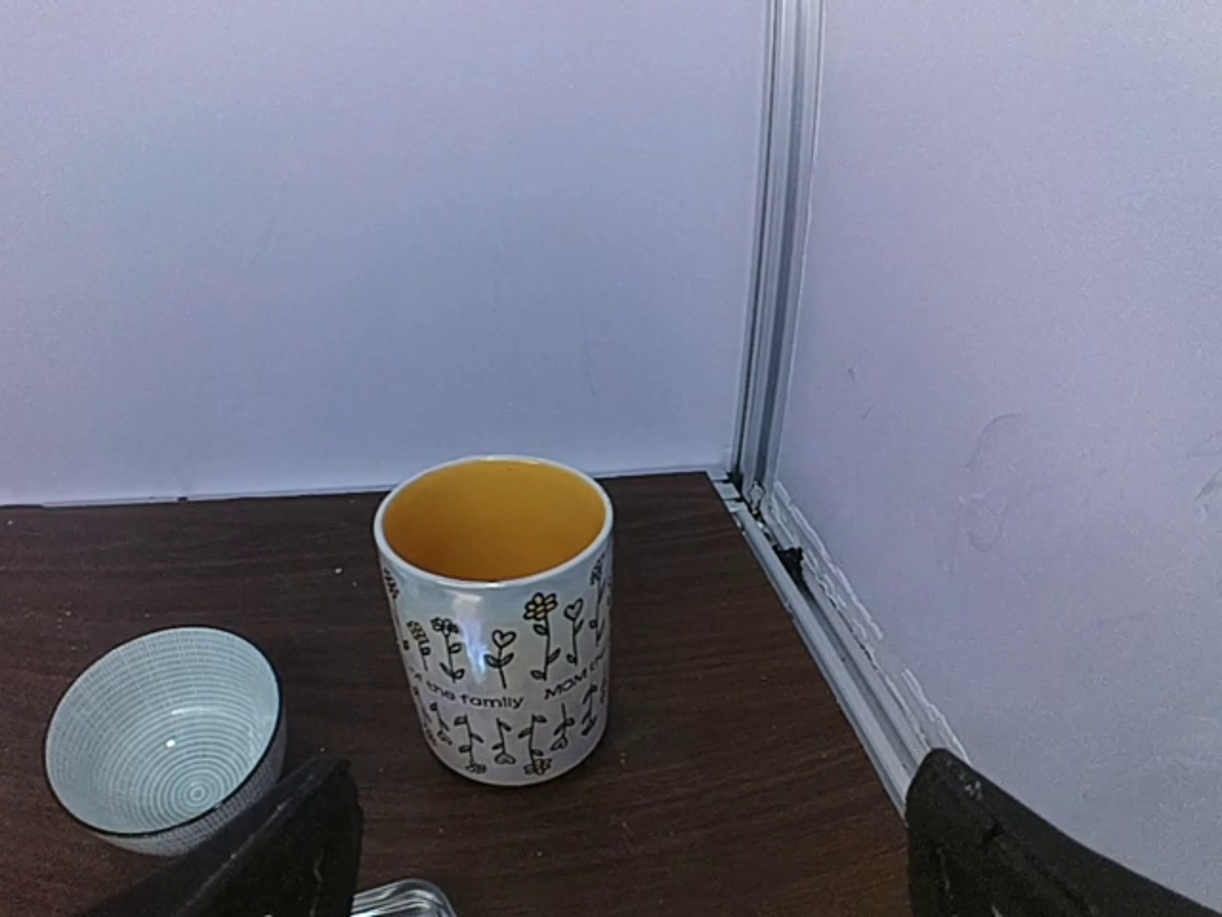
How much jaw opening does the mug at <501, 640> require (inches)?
3.1 inches.
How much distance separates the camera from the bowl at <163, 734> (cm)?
22.5 centimetres.
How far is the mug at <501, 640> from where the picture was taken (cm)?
20.7 centimetres.
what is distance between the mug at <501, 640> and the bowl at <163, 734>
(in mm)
182 millimetres.
